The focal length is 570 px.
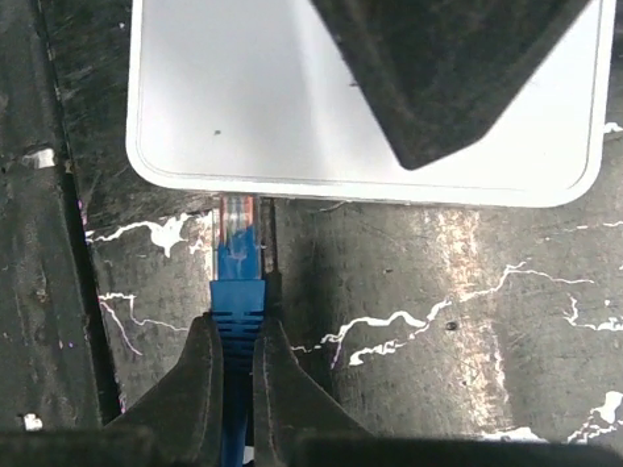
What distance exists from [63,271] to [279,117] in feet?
0.26

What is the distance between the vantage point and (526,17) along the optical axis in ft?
0.22

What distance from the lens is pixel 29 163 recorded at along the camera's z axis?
0.15 m

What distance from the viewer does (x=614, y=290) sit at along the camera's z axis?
0.15m

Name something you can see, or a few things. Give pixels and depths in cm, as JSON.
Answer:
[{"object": "pale grey-white switch box", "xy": [282, 82], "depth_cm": 12.7}, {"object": "blue plug", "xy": [236, 266], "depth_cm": 13.6}, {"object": "switch port", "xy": [237, 188], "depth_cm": 12.9}]

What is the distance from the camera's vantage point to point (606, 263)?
0.15 meters

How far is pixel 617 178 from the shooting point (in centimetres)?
14.8

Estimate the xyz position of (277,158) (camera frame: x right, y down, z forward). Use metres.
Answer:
(-0.008, -0.016, 0.127)

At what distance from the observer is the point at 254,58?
127mm

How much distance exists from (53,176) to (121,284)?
0.04 metres

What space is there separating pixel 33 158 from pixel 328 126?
0.289 feet

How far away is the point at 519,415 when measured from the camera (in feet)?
0.49

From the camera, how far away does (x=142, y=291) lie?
6.00 inches

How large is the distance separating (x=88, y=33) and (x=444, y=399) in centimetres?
13.6

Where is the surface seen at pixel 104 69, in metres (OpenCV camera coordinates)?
(-0.056, -0.045, 0.152)

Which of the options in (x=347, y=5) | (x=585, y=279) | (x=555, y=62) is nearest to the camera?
(x=347, y=5)

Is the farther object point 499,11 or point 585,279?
point 585,279

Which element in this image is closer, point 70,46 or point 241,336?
point 241,336
